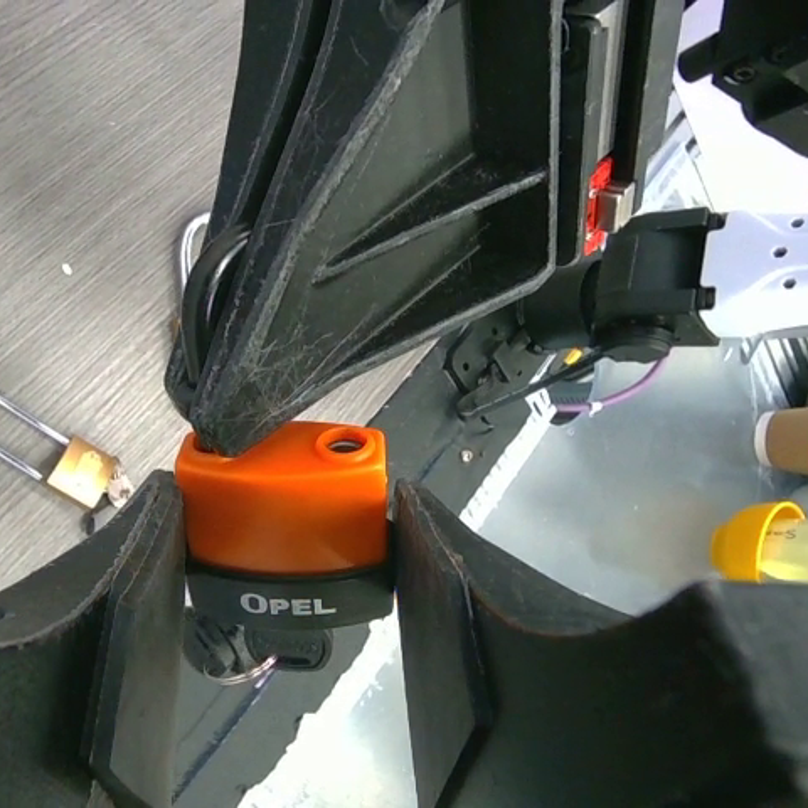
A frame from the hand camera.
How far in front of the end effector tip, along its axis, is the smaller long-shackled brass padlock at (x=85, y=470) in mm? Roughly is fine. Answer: 102
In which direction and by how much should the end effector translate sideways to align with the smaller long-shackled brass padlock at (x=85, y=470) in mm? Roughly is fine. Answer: 106 to the left
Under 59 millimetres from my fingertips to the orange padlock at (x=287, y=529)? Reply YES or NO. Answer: YES
